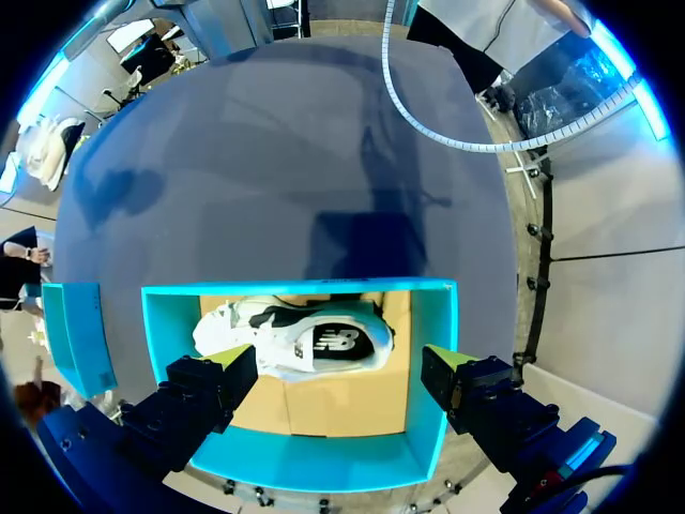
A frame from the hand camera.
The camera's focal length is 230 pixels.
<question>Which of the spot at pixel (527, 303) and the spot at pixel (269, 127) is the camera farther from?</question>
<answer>the spot at pixel (527, 303)</answer>
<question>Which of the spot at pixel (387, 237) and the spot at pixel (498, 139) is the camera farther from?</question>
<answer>the spot at pixel (498, 139)</answer>
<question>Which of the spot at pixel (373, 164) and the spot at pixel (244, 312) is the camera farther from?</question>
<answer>the spot at pixel (373, 164)</answer>
